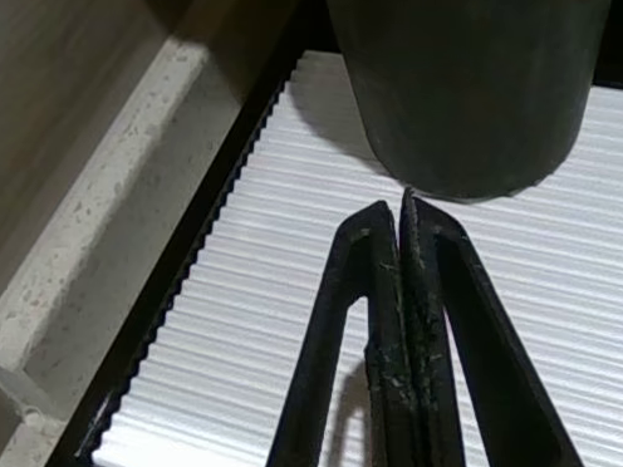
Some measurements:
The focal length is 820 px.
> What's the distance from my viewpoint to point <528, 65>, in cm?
17.3 cm
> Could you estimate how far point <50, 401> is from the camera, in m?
0.257 m
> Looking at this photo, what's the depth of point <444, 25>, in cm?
16.3 cm
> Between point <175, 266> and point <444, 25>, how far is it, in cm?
9.7 cm
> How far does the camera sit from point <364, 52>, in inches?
7.2 in
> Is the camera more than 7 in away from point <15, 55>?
yep
